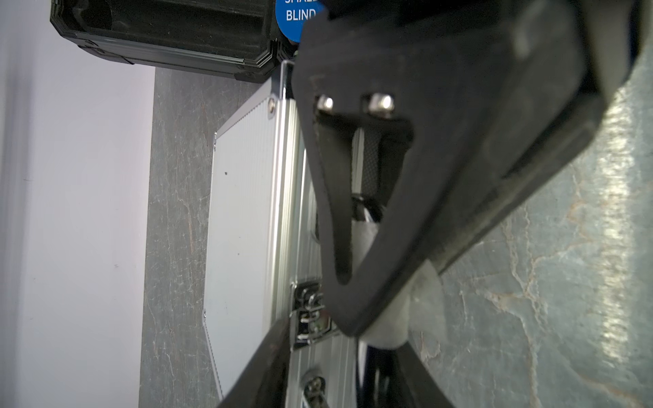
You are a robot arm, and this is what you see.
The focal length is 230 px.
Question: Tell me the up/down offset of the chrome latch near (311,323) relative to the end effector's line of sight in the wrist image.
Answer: Up: 0.4 cm.

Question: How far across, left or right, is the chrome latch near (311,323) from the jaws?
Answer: Left: 0.8 cm.

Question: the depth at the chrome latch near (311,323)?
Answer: About 9.4 cm.

